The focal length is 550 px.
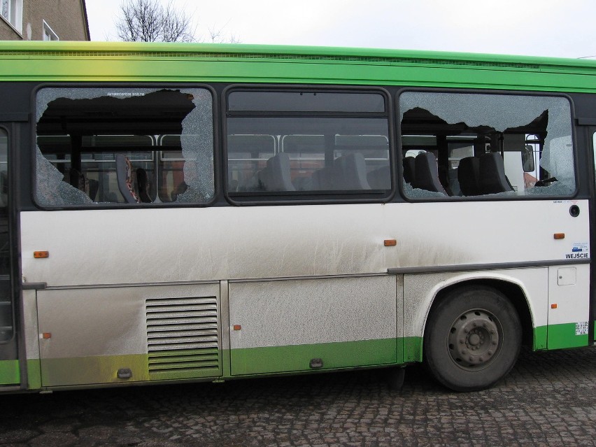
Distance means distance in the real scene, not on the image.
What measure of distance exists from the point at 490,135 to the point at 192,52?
2.83 metres

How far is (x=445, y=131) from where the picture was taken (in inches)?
206

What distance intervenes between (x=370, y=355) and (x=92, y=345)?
2.26 m

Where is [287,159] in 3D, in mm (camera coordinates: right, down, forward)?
(-84, -529, 4582)

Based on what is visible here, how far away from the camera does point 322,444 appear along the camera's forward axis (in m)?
3.97

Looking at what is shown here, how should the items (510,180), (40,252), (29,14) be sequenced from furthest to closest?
(29,14) → (510,180) → (40,252)

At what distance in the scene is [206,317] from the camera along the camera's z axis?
4434 mm

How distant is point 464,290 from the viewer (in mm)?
4910

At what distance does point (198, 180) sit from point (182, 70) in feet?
2.92

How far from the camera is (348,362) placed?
4.67 meters

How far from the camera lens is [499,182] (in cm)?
512

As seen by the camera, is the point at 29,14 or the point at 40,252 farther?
the point at 29,14

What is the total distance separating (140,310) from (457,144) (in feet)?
10.9

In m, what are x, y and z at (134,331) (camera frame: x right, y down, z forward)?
(-1.28, 0.85, 4.33)

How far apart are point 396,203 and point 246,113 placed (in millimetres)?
1475

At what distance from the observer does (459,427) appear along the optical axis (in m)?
4.25

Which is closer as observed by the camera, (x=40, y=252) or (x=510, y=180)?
(x=40, y=252)

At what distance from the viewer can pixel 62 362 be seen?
13.9ft

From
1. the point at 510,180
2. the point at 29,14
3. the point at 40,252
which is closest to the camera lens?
the point at 40,252

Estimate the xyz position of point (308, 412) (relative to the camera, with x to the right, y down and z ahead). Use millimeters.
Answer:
(90, 1572, 4586)

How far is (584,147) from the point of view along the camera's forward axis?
5164 mm

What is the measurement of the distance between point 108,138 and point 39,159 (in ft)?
1.99

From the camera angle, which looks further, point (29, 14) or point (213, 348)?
point (29, 14)
